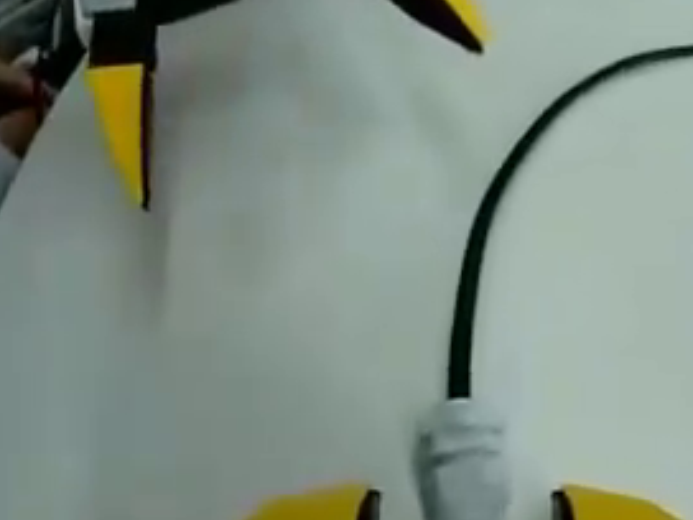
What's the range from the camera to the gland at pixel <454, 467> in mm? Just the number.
125
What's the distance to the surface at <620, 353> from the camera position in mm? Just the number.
146
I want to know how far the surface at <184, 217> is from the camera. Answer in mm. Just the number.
238
